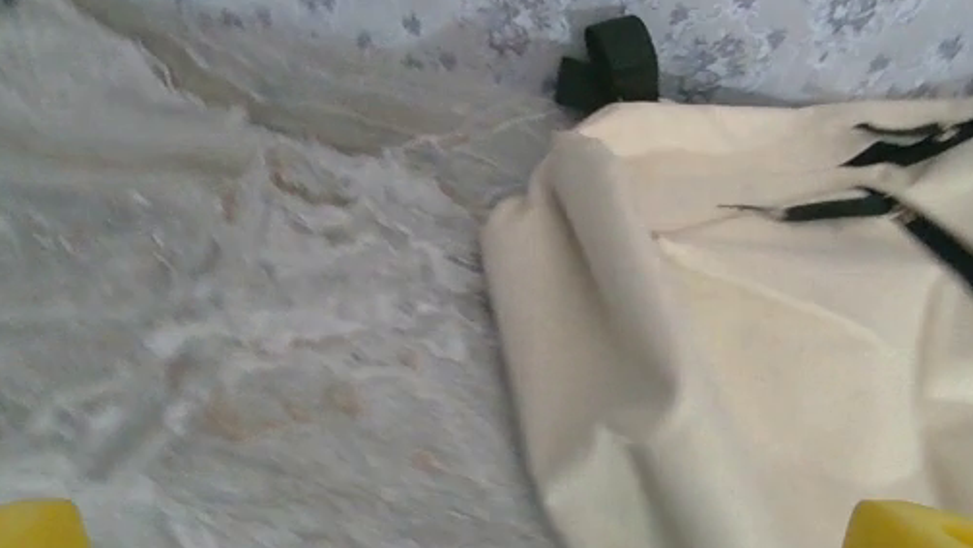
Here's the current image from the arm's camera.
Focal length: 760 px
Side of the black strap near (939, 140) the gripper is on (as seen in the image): left
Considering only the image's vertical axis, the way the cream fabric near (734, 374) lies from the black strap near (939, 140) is down.
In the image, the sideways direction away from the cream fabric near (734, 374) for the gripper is left.
